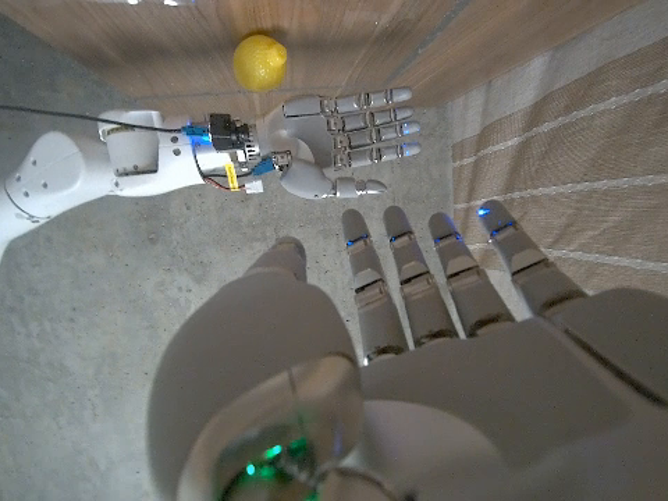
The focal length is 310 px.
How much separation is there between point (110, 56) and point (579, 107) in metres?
0.659

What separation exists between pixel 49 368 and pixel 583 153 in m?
1.373

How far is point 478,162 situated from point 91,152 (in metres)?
0.725

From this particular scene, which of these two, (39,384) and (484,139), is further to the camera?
(39,384)

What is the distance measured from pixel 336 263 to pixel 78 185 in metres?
0.694

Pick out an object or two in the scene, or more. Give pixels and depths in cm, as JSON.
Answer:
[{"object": "round yellow sponge", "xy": [262, 61], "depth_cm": 37.3}]

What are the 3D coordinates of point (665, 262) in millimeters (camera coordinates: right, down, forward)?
(419, 14, 375)

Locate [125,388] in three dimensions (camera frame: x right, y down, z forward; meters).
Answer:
(-0.642, 0.395, 0.957)

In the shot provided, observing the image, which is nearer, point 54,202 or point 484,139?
point 54,202

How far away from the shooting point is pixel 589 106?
0.457 meters

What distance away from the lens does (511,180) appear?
0.631m

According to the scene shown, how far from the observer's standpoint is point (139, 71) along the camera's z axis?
0.450 metres

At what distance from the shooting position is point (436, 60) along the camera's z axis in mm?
514

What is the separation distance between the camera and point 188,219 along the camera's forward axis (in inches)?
35.88

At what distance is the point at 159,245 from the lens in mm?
911

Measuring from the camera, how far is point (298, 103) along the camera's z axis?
0.376 m

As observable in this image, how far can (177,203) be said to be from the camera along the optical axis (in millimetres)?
900

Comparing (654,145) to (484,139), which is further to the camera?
(484,139)
